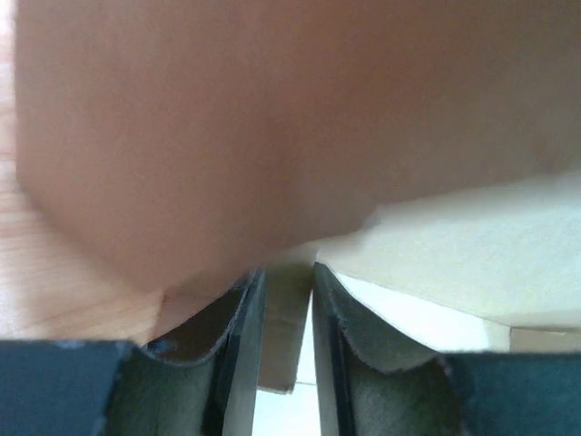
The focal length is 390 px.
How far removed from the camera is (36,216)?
0.450 feet

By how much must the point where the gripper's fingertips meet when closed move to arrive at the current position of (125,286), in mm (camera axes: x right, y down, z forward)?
(-62, 8, 2)

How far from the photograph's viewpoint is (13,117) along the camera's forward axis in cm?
13.7

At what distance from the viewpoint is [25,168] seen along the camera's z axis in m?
0.14

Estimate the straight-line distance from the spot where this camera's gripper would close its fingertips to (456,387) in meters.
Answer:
0.12

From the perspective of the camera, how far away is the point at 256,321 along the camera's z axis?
110mm

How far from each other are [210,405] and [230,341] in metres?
0.02

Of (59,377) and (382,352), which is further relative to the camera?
(382,352)

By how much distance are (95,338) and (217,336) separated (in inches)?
3.50

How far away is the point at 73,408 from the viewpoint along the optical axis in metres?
0.03

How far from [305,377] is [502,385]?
17.0 centimetres

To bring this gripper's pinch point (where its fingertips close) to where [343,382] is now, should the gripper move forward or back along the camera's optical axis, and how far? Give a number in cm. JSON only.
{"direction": "back", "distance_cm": 8.3}

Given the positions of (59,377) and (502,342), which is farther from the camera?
(502,342)

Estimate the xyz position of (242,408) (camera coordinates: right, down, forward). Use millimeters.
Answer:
(-10, 41, 84)

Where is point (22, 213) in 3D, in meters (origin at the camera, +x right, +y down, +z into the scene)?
(-0.093, -0.002, 0.135)

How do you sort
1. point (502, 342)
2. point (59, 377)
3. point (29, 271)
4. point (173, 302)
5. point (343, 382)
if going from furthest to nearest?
point (502, 342) > point (173, 302) > point (29, 271) > point (343, 382) > point (59, 377)

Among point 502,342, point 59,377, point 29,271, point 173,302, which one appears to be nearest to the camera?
point 59,377

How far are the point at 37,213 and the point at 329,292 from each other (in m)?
0.11

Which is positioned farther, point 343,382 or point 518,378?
point 343,382

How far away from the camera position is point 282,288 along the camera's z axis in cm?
13.8

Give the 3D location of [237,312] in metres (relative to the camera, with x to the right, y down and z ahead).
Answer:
(-0.013, 0.023, 0.094)

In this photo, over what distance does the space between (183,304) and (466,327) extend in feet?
0.63

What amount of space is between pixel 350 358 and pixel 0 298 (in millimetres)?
125

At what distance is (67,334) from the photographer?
138 millimetres

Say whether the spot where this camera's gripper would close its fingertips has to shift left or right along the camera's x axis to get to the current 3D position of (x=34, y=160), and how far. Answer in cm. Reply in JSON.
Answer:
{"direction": "left", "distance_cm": 8.9}

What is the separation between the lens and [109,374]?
0.03m

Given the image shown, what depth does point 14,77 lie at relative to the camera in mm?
138
